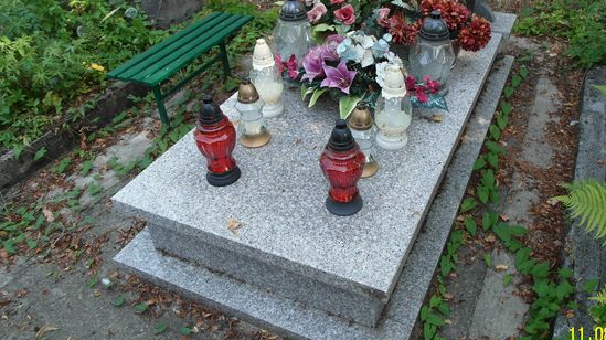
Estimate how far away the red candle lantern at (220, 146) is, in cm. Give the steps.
Opposite edges: (204, 96), (231, 184)
Real span ≈ 29.4 cm
Span in the image = √((231 − 204)² + (184 − 96)²) = 92 px
Focal length ≈ 490 px
Depth = focal length × real span / span in the image = 490 × 29.4 / 92 = 156.6 cm
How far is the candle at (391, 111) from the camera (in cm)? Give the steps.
Opposite edges: (393, 62), (393, 150)
Real span ≈ 30.1 cm
Span in the image = 150 − 62 = 88 px
Depth = focal length × real span / span in the image = 490 × 30.1 / 88 = 167.6 cm
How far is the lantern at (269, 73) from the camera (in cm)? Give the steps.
Opposite edges: (256, 40), (280, 113)
Real span ≈ 30.9 cm
Span in the image = √((280 − 256)² + (113 − 40)²) = 77 px
Depth = focal length × real span / span in the image = 490 × 30.9 / 77 = 196.6 cm
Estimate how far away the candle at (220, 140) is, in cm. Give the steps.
Opposite edges: (204, 95), (232, 184)
Real span ≈ 29.4 cm
Span in the image = √((232 − 204)² + (184 − 95)²) = 93 px
Depth = focal length × real span / span in the image = 490 × 29.4 / 93 = 154.9 cm
